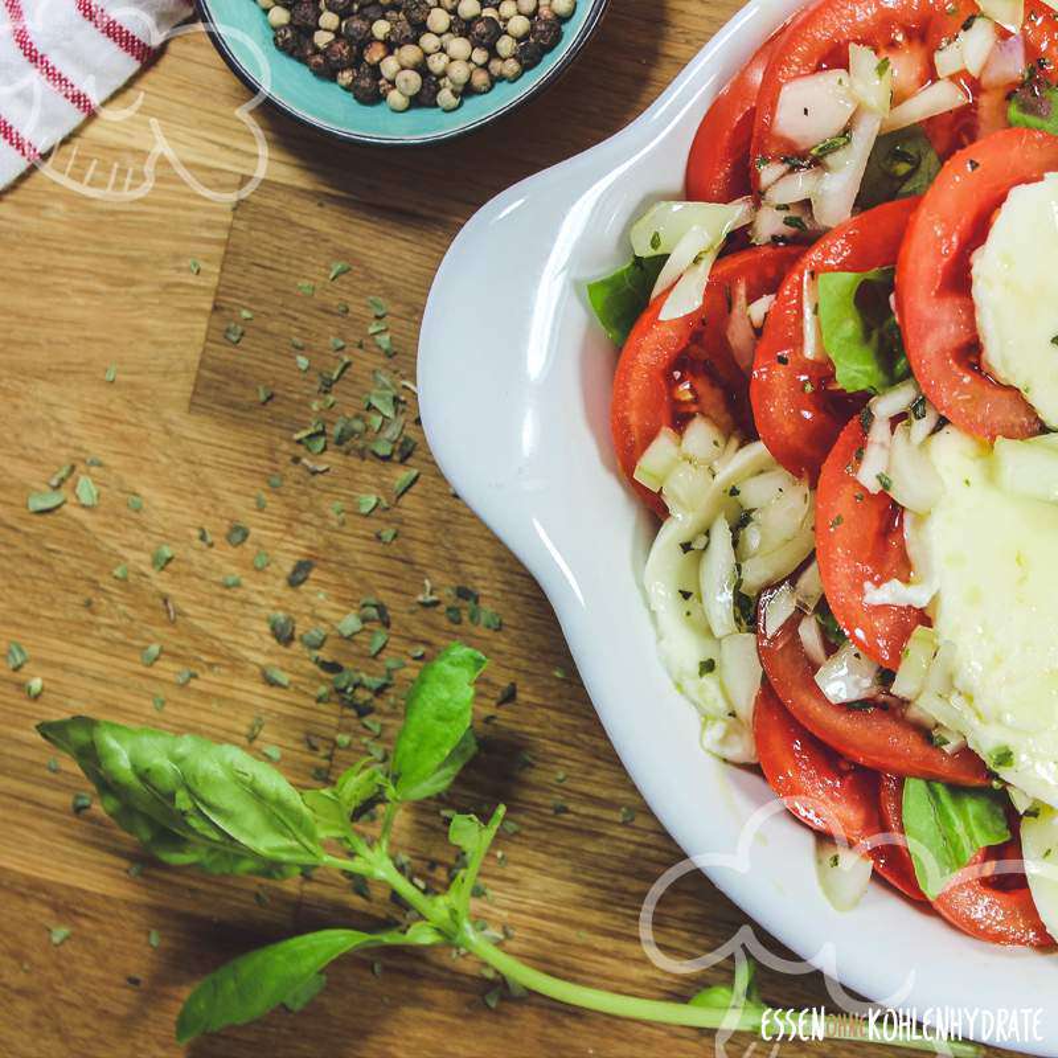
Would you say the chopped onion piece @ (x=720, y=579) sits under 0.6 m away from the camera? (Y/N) Y
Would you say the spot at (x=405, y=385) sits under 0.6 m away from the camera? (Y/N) Y
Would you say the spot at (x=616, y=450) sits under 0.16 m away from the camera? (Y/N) N
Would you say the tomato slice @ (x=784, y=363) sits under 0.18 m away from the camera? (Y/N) N
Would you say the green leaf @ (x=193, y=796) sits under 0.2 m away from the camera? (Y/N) N
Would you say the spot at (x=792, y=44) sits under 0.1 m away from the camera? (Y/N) N
